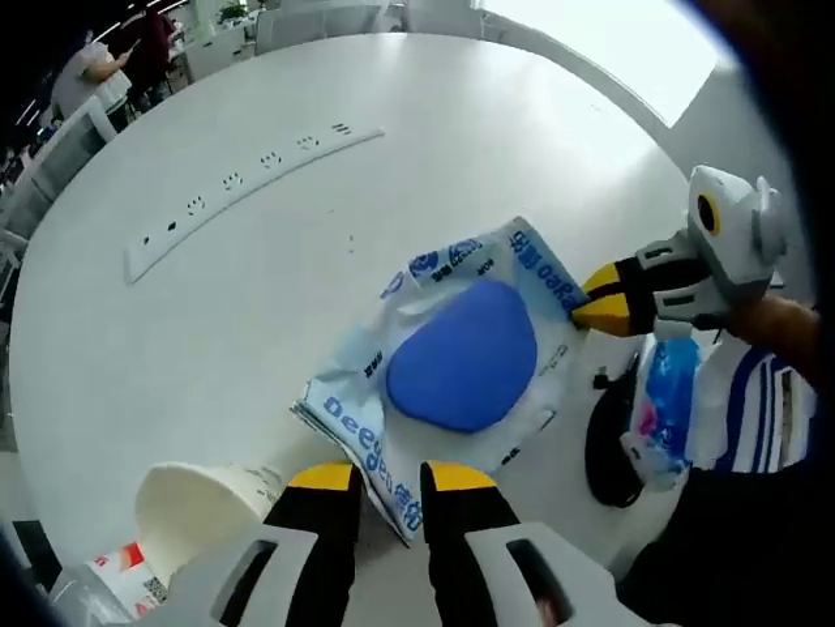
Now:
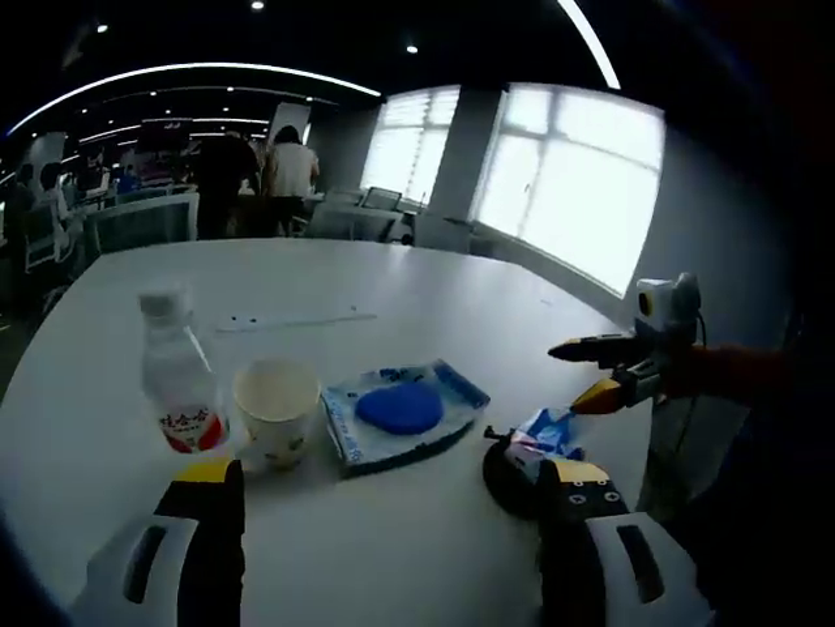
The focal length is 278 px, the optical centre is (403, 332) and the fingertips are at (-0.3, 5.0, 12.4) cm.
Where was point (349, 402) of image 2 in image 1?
[371, 392]
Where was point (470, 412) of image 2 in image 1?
[571, 340]
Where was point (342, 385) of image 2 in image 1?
[350, 349]
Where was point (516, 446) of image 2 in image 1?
[633, 429]
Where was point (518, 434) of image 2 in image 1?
[638, 398]
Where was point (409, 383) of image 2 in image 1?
[470, 283]
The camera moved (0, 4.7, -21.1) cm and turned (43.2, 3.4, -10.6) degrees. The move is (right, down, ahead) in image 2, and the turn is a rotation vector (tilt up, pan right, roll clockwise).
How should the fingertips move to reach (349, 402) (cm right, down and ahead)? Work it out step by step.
In image 1: (371, 392)
Lens distortion: small
With the camera's turn undone = (371, 392) rotated by (-43.2, -3.4, 10.6) degrees = (277, 718)
Shift in y = 718 - 402 = 316 px
Pixels from centre = 718 - 332 = 386 px
Depth = (focal length * move down - pixels from centre * move ahead) / shift = (278 * 4.7 - 386 * (-21.1)) / 316 = (1306.6 - (-8144.6)) / 316 = 9451.2 / 316 = 29.9 cm
Right of the camera: about -6.0 cm
Down from the camera: about 7.8 cm
From the fingertips = (right, down, depth) - fingertips = (-6.0, 7.8, 29.9) - (-0.3, 5.0, 12.4) = (-5.7, 2.8, 17.5) cm
Between the fingers? no
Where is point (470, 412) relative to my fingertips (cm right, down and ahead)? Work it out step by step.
In image 1: (571, 340)
Lens distortion: significant, but it mostly cancels in the depth
With the camera's turn undone = (571, 340) rotated by (-43.2, -3.4, 10.6) degrees = (589, 653)
Shift in y = 653 - 412 = 241 px
Pixels from centre = 653 - 332 = 321 px
Depth = (focal length * move down - pixels from centre * move ahead) / shift = (278 * 4.7 - 321 * (-21.1)) / 241 = (1306.6 - (-6773.1)) / 241 = 8079.7 / 241 = 33.5 cm
Right of the camera: about 8.5 cm
Down from the camera: about 10.1 cm
From the fingertips = (right, down, depth) - fingertips = (8.5, 10.1, 33.5) - (-0.3, 5.0, 12.4) = (8.8, 5.1, 21.1) cm
Between the fingers? no
